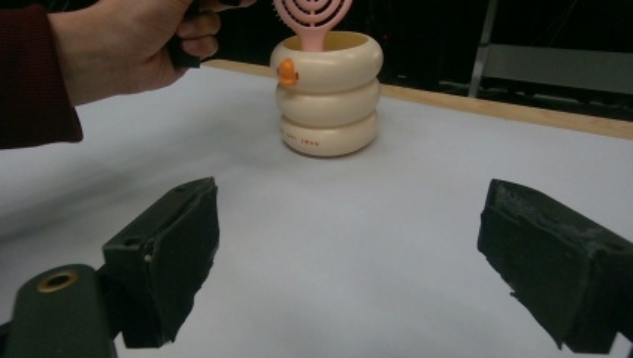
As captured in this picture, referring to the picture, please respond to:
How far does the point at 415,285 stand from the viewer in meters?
0.194

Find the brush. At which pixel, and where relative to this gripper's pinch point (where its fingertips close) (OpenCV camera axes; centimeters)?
(311, 18), offset (-1.3, -14.3, 16.4)

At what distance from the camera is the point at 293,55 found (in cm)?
27.0

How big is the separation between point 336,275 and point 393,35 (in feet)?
5.975

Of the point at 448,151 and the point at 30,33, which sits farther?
the point at 448,151

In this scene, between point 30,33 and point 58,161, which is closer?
point 30,33

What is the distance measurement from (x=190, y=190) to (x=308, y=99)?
21.1cm

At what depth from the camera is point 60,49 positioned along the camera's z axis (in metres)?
0.204

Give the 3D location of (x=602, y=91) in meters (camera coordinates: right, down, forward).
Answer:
(1.202, -0.365, 1.354)

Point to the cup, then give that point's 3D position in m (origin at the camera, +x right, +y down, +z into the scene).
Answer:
(329, 96), at (0.011, -0.071, 0.279)

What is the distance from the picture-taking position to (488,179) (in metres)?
0.272

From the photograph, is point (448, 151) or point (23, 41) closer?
point (23, 41)

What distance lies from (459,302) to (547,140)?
0.226 m

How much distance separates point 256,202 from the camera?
0.268 metres

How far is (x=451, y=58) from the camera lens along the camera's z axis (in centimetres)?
160.4

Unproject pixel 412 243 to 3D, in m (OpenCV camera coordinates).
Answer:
(0.066, 0.045, 0.221)

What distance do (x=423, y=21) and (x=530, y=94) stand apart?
761 mm

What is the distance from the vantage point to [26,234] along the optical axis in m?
0.252

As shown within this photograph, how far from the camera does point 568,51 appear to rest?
1.322m
